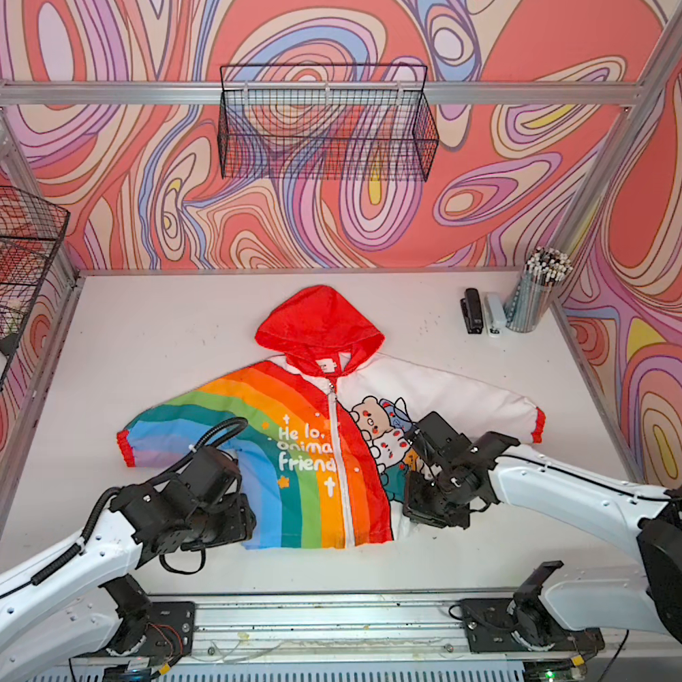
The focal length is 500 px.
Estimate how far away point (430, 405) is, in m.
0.987
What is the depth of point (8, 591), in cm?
45.8
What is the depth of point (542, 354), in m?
1.086
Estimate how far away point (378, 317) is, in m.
1.132
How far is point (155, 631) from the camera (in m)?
0.736
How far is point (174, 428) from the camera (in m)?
0.932
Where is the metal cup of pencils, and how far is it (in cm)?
(526, 300), 104.7 cm
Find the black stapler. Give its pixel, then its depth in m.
(471, 304), 1.114 m
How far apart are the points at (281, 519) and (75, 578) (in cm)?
40.3
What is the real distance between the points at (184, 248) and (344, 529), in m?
0.730
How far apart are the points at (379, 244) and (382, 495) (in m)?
0.603
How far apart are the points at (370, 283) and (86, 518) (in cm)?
85.6
